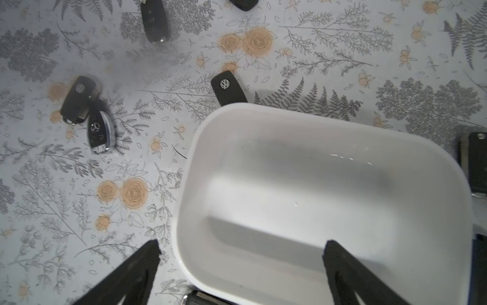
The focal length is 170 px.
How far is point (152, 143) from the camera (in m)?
0.24
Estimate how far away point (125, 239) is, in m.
0.23
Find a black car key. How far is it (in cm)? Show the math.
Position in the image: (229, 92)
Edge pixels: (216, 96), (239, 85)
Size in the image = √((239 - 216)² + (96 - 85)²) = 25 px
True size ≈ 3.3 cm
Depth = focal length × true size / size in the image = 170 × 3.3 / 25 = 22.4 cm
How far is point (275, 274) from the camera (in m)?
0.20
